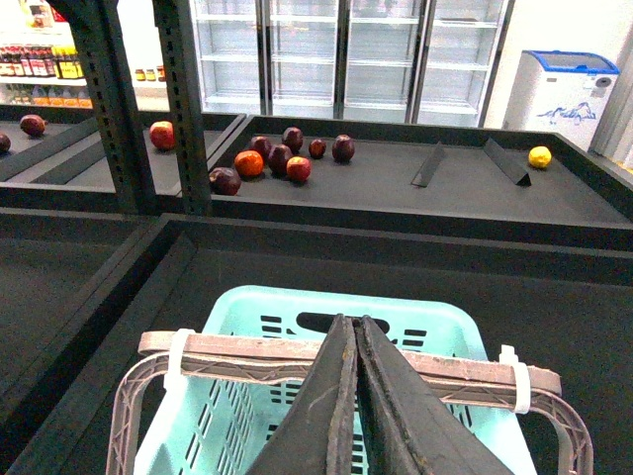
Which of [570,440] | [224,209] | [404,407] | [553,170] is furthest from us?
[553,170]

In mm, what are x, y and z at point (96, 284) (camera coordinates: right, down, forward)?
(-366, 70, 652)

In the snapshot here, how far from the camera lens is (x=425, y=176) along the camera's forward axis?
1.243 meters

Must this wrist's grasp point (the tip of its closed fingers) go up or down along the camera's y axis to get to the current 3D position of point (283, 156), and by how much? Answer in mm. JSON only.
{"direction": "up", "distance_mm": 285}

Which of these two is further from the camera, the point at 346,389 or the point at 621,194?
the point at 621,194

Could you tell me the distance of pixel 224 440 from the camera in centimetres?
42.1

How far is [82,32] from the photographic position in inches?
26.64

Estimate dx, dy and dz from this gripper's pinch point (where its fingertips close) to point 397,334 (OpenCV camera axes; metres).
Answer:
(0.082, 0.083, 0.344)

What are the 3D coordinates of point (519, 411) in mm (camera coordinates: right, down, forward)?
(117, 97, 224)

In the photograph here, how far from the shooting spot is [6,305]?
2.324ft

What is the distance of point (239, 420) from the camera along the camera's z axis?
18.36 inches

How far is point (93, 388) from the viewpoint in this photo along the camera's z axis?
20.96 inches

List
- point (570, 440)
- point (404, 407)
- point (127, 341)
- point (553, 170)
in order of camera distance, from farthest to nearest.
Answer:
point (553, 170) → point (127, 341) → point (570, 440) → point (404, 407)

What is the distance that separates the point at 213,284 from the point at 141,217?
252mm

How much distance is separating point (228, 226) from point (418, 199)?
56.0cm

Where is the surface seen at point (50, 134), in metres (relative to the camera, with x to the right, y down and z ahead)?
(-1.041, -0.425, 1.532)

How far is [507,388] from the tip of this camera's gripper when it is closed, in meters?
0.170

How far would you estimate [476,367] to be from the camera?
0.231 meters

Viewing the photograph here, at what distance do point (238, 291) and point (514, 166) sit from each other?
112.9cm

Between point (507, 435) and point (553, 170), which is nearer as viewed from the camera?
point (507, 435)

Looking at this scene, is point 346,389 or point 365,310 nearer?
point 346,389

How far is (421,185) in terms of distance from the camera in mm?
1202

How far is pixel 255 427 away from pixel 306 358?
326 millimetres

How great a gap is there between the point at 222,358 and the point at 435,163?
1.243 metres

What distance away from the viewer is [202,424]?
36.9cm

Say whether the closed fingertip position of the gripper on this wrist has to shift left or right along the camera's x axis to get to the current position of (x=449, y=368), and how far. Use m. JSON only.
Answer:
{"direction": "right", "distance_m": 0.069}

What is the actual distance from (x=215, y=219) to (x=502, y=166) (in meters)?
0.994
